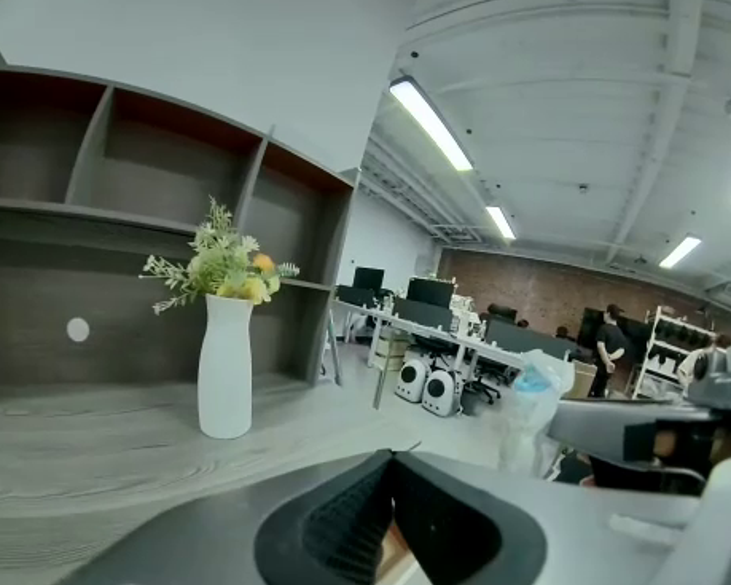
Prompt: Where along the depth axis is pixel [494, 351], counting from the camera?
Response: approximately 2.01 meters

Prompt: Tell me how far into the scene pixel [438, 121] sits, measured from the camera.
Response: approximately 1.75 meters

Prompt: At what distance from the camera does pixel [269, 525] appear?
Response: approximately 0.04 meters

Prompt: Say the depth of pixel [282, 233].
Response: approximately 0.64 meters

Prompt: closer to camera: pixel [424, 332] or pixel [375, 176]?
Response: pixel [424, 332]

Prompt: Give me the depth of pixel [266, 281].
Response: approximately 0.42 meters

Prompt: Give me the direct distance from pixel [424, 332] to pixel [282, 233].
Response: approximately 2.26 meters

